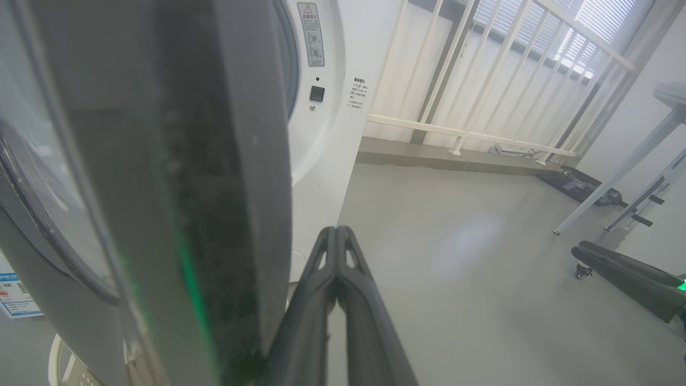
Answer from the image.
Depth-wise, of the point at (x=588, y=82) and the point at (x=387, y=80), the nearer is the point at (x=387, y=80).
Of the point at (x=345, y=14) and the point at (x=517, y=237), the camera is farther from the point at (x=517, y=237).
The camera is separated from the point at (x=444, y=138) by 1.67 meters.
The point at (x=524, y=82) has a depth from the camera of 1.52 meters.
